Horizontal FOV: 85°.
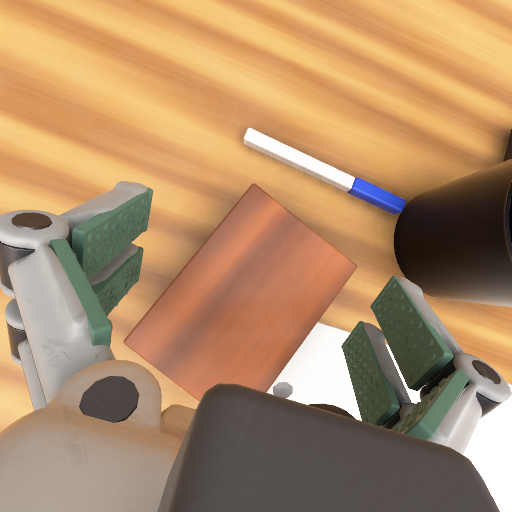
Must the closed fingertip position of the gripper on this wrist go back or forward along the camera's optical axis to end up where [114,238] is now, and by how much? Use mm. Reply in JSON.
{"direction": "back", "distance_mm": 39}

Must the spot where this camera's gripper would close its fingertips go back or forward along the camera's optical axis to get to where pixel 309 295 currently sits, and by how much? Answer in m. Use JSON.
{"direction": "forward", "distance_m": 0.046}

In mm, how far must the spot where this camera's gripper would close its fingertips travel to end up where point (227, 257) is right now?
48

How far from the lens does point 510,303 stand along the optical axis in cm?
17.6

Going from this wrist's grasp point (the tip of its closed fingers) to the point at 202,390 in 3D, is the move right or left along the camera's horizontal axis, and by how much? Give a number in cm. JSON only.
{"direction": "left", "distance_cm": 3.4}

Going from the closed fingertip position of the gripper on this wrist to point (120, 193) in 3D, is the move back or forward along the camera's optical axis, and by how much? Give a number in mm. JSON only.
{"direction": "back", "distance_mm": 33}

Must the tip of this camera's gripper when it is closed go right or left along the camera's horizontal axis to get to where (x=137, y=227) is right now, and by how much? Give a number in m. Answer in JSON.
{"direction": "left", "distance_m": 0.050}

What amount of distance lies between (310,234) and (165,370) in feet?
0.408

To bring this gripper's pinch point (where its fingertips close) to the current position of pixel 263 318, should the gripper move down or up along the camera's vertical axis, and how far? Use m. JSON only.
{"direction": "down", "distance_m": 0.029}

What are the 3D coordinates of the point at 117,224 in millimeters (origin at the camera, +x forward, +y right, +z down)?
(97, -48, -11)

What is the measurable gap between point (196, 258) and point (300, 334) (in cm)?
8.2

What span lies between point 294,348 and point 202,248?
0.283 ft

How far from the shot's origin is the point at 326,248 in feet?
0.607

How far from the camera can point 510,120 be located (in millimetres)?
269

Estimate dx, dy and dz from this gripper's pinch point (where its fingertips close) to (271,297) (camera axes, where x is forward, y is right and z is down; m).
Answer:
(0.043, 0.008, 0.016)

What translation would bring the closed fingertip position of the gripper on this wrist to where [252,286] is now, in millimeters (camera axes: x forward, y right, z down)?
(43, -4, 9)

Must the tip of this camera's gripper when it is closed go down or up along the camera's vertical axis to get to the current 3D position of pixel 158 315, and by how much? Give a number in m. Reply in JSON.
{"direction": "down", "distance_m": 0.026}

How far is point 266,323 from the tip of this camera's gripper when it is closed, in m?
0.053

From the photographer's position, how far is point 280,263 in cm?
18.1

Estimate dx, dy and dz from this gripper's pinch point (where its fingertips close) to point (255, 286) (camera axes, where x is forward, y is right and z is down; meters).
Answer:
(0.043, -0.002, 0.009)
